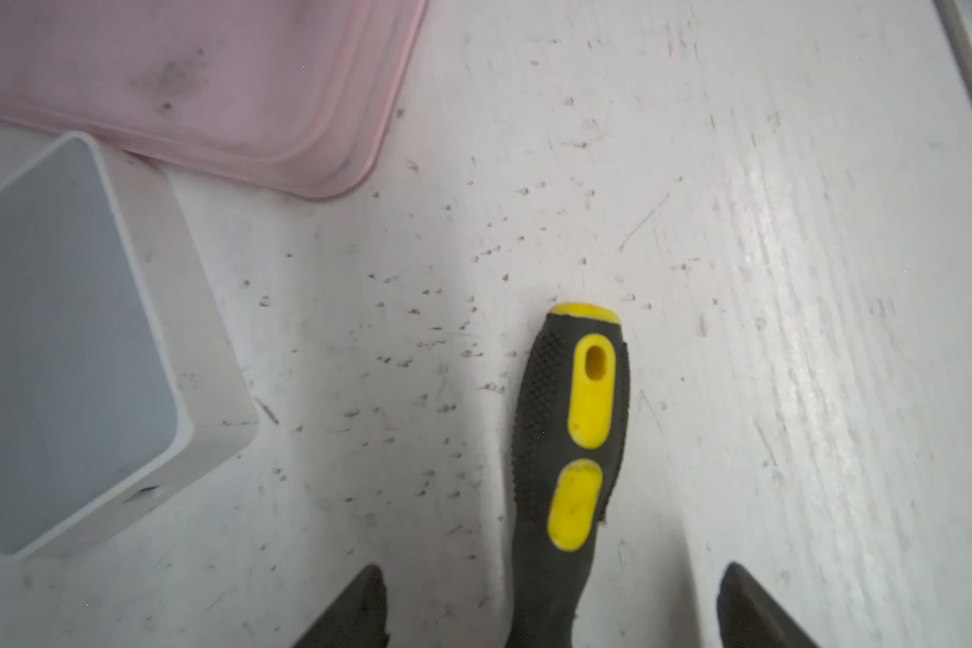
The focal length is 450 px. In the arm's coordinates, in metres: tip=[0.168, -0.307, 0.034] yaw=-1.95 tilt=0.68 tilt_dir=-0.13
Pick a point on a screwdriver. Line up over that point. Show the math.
Screwdriver: pixel (568, 463)
Spot straight below the gripper: (552, 577)
Gap right in the picture ≈ 0.004 m
Gap up in the picture ≈ 0.023 m
Picture right, in the arm's axes = (cos(yaw), sin(yaw)) = (cos(-1.95), sin(-1.95)) = (-0.370, -0.929)
Picture up, in the arm's axes = (-sin(yaw), cos(yaw)) = (0.929, -0.370)
Move = gap right × picture right + gap up × picture up = 0.004 × (-0.370, -0.929) + 0.023 × (0.929, -0.370) = (0.020, -0.012) m
Goal = tip + move = (0.168, -0.307) + (0.020, -0.012) = (0.188, -0.319) m
Distance to move = √(0.020² + (-0.012)²) = 0.023 m
Lined up before the move (within 0.02 m)? 0.023 ≥ 0.02, so no
